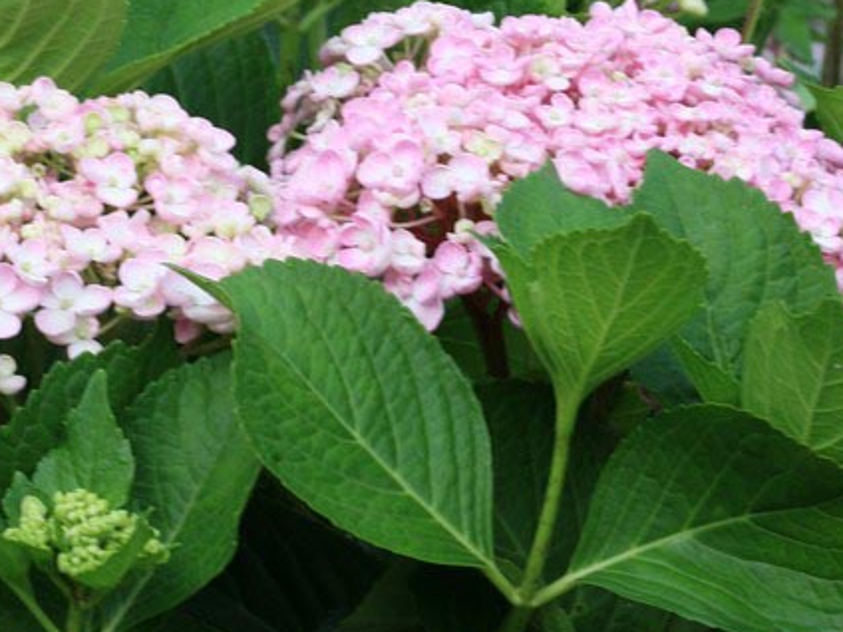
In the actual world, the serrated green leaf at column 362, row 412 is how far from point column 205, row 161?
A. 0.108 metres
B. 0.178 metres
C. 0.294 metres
A
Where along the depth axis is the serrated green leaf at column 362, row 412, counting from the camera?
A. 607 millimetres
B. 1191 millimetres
B
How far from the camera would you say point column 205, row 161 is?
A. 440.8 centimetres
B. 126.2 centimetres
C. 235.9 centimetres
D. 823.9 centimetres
B
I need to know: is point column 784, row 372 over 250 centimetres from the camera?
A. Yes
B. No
B
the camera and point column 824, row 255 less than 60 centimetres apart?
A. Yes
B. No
B
